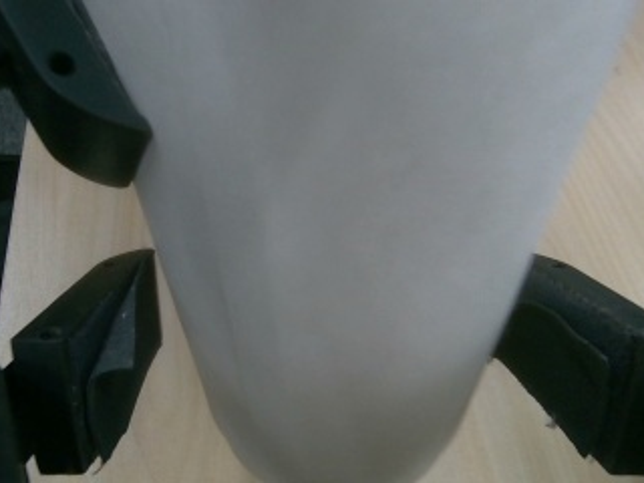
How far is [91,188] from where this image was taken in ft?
0.615

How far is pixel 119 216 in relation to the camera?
186 millimetres

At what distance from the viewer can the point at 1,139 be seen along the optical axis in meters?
0.877

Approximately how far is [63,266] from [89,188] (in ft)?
0.125

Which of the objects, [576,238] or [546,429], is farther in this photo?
[576,238]

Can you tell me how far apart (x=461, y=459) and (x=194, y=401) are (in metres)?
0.110

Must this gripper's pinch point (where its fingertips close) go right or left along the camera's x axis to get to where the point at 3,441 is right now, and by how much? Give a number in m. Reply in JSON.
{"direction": "left", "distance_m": 0.036}

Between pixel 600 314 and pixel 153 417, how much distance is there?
0.476ft

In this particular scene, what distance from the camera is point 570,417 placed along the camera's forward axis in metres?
0.078

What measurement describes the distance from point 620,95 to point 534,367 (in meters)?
0.318

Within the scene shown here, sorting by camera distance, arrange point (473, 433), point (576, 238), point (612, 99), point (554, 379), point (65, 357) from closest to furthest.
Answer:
point (65, 357), point (554, 379), point (473, 433), point (576, 238), point (612, 99)

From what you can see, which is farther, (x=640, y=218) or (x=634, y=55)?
(x=634, y=55)

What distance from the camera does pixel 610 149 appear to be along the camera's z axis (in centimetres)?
29.5

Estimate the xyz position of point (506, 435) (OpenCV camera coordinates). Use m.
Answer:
(0.077, 0.082, 0.191)

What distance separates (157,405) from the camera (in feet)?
0.520

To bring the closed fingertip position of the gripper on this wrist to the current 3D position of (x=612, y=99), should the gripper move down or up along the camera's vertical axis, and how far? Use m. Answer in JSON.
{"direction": "up", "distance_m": 0.105}

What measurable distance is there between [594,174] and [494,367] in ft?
0.502

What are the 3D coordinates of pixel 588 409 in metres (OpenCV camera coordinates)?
(0.043, 0.027, 0.074)

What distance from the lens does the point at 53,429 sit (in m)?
0.060

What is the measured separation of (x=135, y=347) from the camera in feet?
0.239

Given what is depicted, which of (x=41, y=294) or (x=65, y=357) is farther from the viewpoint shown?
(x=41, y=294)

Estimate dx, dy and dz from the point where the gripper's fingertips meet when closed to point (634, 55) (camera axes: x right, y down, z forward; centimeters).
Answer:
(23.6, -14.8, 23.7)

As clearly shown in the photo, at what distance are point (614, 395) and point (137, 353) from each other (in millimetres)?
77

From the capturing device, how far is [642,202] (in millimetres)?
280

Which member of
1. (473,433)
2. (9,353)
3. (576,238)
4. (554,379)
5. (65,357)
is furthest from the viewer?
(576,238)

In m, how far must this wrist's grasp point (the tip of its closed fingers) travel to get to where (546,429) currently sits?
0.149

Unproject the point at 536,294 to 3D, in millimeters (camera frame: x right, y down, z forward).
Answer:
(40, 10, 86)
